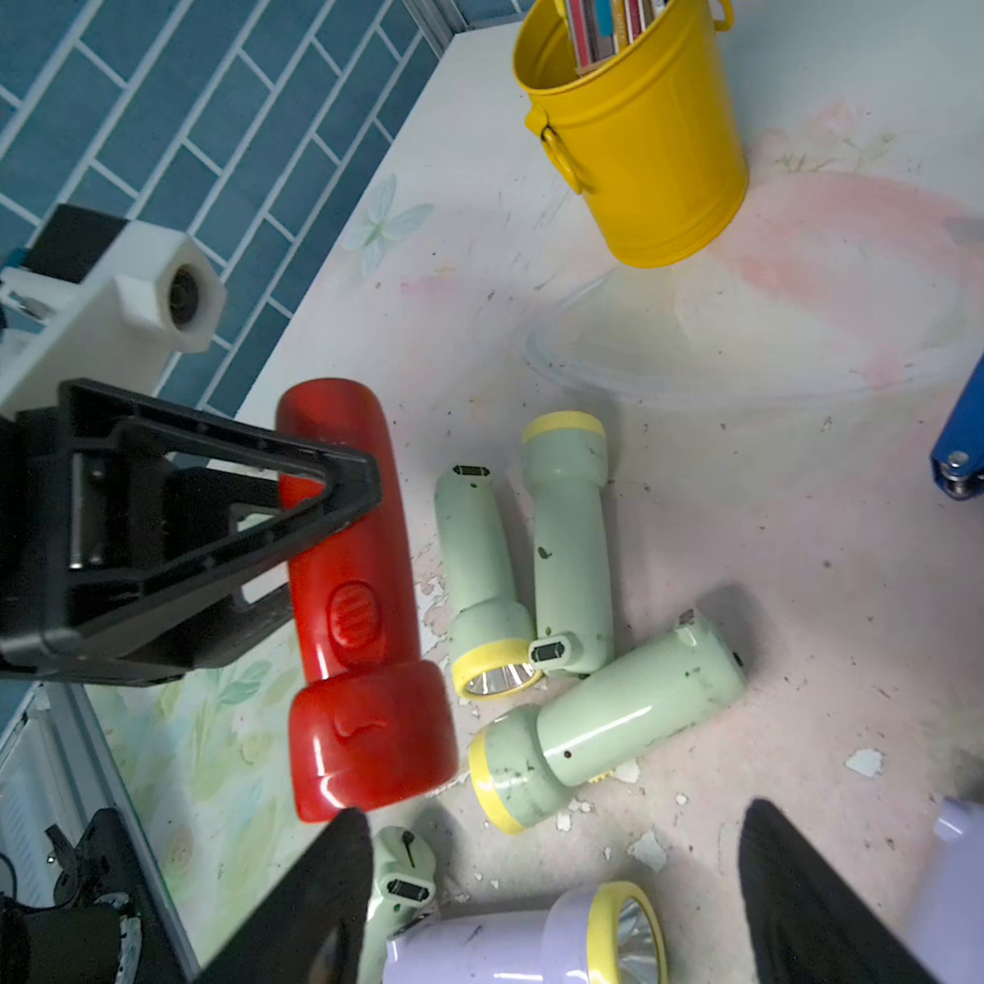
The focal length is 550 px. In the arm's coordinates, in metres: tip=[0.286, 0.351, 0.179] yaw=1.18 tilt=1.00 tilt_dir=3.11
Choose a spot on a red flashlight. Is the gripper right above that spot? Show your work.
Red flashlight: pixel (371, 732)
Where the gripper would land: (741, 808)
Gap right in the picture ≈ -0.057 m
Gap up in the picture ≈ 0.018 m
Picture right, in the arm's axes = (cos(yaw), sin(yaw)) = (cos(1.18), sin(1.18)) = (0.381, 0.925)
Picture up, in the arm's axes = (-sin(yaw), cos(yaw)) = (-0.925, 0.381)
Move = gap right × picture right + gap up × picture up = -0.057 × (0.381, 0.925) + 0.018 × (-0.925, 0.381) = (-0.038, -0.046) m
Target = tip + move = (0.286, 0.351) + (-0.038, -0.046) = (0.248, 0.305) m
Length of the move = √((-0.038)² + (-0.046)²) = 0.060 m
Lined up (within 0.02 m)? 0.060 ≥ 0.02, so no
